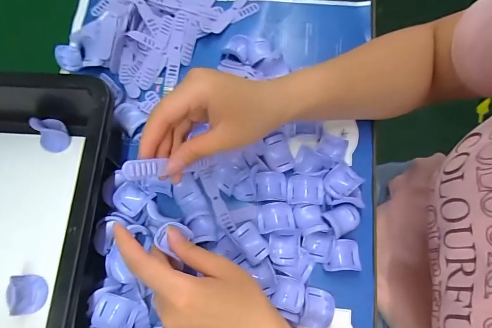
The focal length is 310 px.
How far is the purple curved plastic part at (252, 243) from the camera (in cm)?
31.7
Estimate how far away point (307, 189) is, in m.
0.323
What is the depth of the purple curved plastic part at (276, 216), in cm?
32.2
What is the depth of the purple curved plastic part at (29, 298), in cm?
30.2
